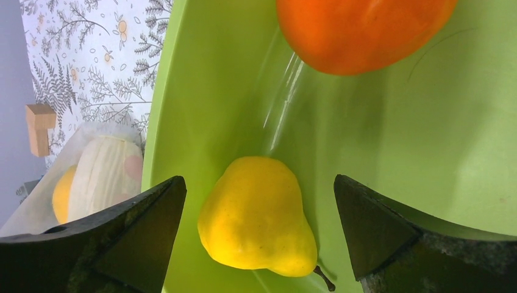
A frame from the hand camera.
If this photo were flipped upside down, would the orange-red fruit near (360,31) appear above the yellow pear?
no

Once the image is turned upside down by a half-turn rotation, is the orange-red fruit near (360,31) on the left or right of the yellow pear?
left

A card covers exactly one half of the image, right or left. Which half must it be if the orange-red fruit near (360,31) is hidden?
right

